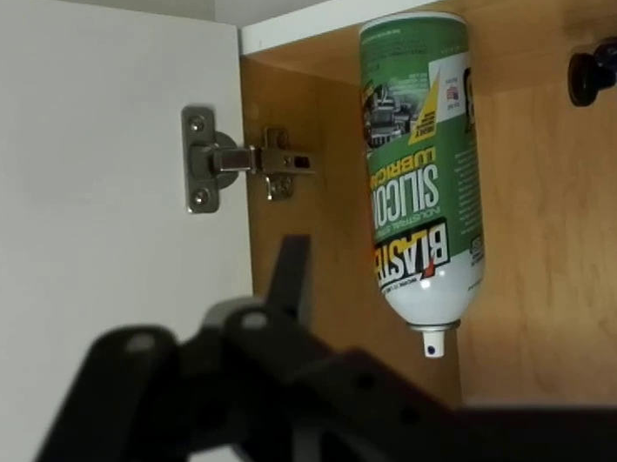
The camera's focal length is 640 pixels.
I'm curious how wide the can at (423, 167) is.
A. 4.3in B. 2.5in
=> B
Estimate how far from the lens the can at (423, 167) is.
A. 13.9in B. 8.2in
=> A
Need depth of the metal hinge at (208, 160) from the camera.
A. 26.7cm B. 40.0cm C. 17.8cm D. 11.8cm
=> B
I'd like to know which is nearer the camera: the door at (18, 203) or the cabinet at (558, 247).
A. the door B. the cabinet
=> A
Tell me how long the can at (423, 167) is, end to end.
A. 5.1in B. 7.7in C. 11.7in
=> B
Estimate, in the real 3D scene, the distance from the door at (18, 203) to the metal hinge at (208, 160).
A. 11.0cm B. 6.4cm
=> A
